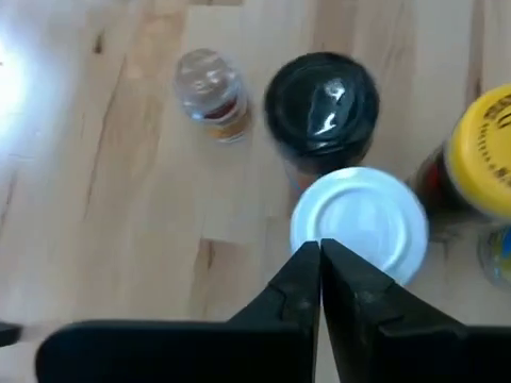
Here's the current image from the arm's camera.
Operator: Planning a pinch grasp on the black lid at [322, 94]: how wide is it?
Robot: 4.3 cm.
